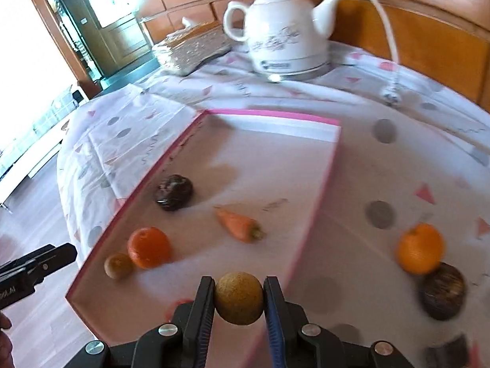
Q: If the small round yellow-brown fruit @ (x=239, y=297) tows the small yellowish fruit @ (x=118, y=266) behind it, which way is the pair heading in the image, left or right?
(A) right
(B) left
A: (A) right
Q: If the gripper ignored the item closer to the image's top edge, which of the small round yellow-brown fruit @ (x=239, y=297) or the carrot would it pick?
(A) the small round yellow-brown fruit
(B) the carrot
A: (A) the small round yellow-brown fruit
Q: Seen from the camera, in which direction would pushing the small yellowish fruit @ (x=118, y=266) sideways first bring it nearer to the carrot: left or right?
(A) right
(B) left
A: (A) right
